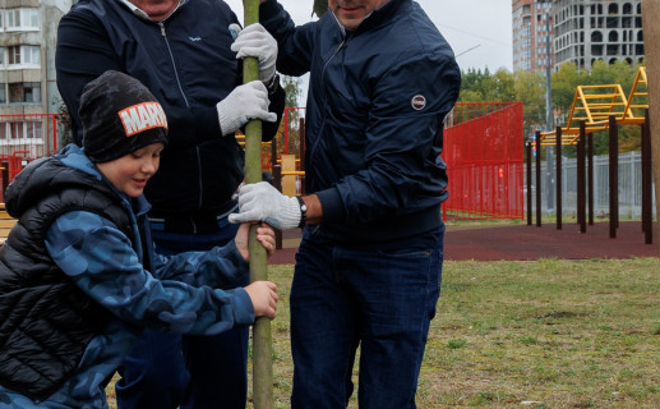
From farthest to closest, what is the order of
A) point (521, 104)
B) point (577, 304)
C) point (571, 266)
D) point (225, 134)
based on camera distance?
point (521, 104)
point (571, 266)
point (577, 304)
point (225, 134)

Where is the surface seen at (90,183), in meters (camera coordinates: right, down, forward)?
(-0.59, -0.05, 2.60)

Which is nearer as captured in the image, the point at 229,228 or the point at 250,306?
the point at 250,306

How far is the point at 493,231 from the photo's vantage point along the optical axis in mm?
23036

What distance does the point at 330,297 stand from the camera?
3.23 meters

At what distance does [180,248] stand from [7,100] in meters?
66.2

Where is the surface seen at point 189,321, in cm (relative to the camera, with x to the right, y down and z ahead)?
(-35, 29, 260)

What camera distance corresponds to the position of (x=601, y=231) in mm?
21862

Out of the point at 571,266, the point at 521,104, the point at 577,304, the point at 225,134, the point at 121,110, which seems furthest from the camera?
the point at 521,104

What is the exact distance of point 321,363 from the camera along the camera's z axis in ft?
10.4

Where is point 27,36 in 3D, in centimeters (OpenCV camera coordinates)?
(-1873, -1039, 6492)

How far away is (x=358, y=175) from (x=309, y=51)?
64 centimetres

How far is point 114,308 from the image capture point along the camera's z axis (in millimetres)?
2525

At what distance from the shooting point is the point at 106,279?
2525 mm

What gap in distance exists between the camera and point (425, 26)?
10.6 ft

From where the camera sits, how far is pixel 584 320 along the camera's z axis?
30.1 ft

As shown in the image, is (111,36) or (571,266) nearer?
(111,36)

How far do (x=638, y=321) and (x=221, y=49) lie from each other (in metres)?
6.60

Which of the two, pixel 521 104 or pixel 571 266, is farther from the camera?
pixel 521 104

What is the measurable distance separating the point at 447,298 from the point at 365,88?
7802 millimetres

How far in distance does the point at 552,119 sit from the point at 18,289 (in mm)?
39827

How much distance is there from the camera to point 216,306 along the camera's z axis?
264 cm

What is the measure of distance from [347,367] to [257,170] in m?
0.75
